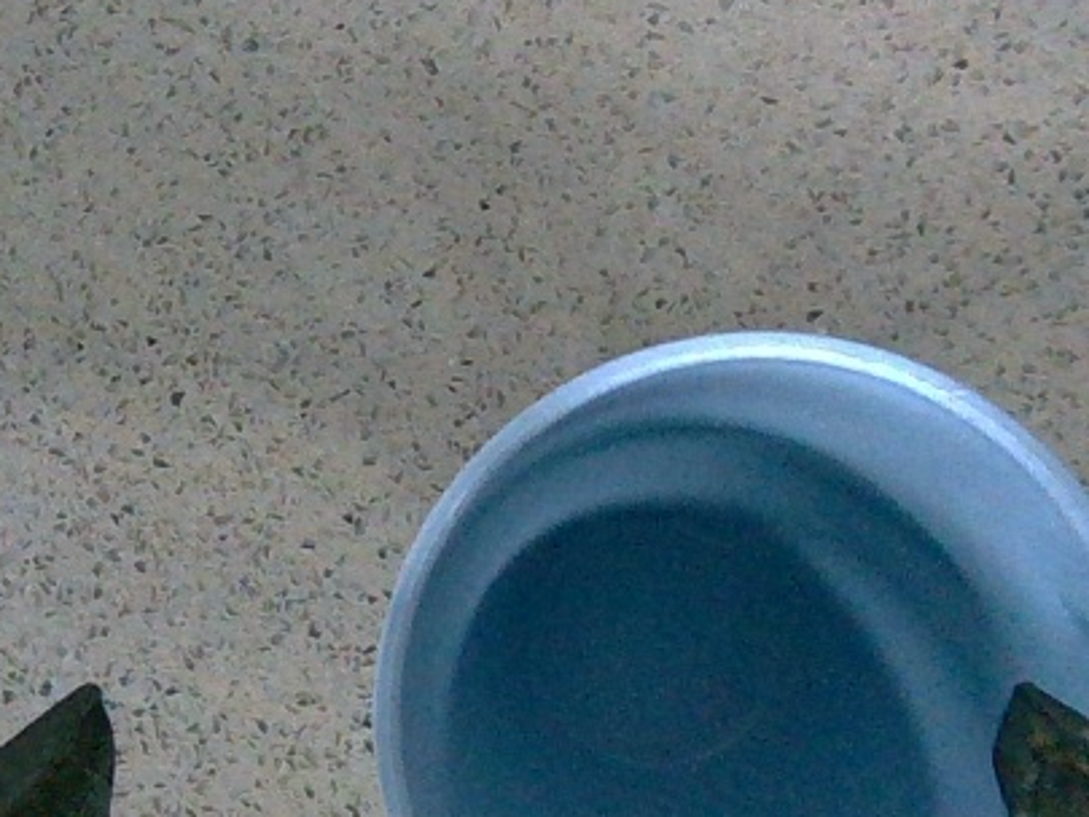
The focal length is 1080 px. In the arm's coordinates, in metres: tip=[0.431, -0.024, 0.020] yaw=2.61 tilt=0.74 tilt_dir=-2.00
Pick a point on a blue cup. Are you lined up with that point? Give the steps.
Blue cup: at (721, 616)
Spot straight below the gripper: (530, 731)
Offset right in the image ≈ 0.037 m
Offset up in the image ≈ 0.023 m
Image right, in the arm's axes = (cos(yaw), sin(yaw)) = (cos(2.61), sin(2.61)) = (-0.862, 0.507)
Image up, in the arm's axes = (-sin(yaw), cos(yaw)) = (-0.507, -0.862)
Move = offset right × image right + offset up × image up = 0.037 × (-0.862, 0.507) + 0.023 × (-0.507, -0.862) = (-0.044, -0.001) m
Target = tip + move = (0.431, -0.024) + (-0.044, -0.001) = (0.387, -0.025) m
Distance to move = √((-0.044)² + (-0.001)²) = 0.044 m
Lined up (within 0.02 m)? 0.044 ≥ 0.02, so no
